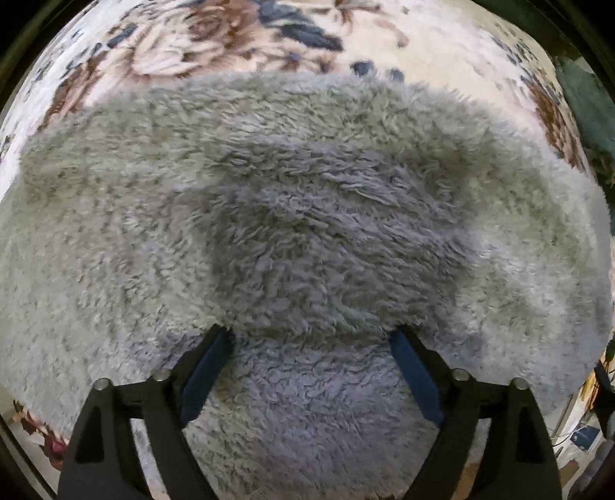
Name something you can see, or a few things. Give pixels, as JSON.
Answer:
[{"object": "floral blanket", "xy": [238, 42]}, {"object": "grey fleece pants", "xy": [300, 215]}]

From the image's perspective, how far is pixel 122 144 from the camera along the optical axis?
0.116 m
